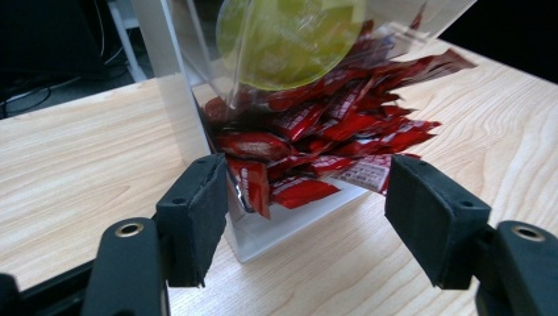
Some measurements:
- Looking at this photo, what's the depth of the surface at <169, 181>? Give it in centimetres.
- approximately 25.9 cm
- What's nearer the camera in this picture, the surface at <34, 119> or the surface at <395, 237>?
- the surface at <395, 237>
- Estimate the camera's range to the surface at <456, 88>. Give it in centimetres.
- approximately 38.0 cm
